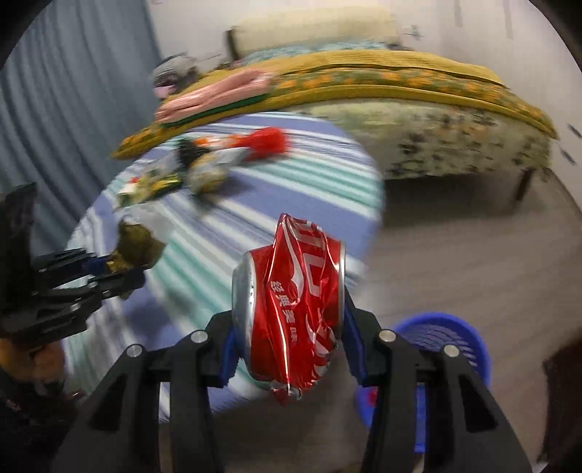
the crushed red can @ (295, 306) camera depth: 8.6 cm
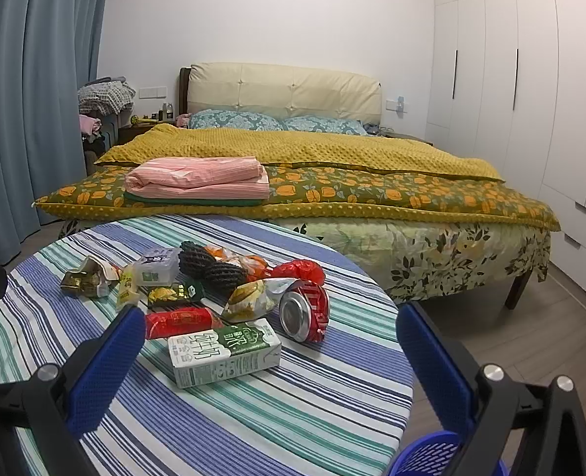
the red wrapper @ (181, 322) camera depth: 31.8 cm
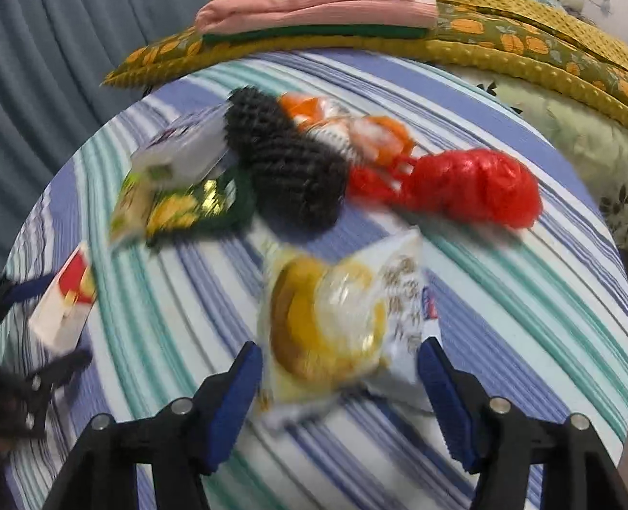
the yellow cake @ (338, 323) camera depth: 11.2 cm
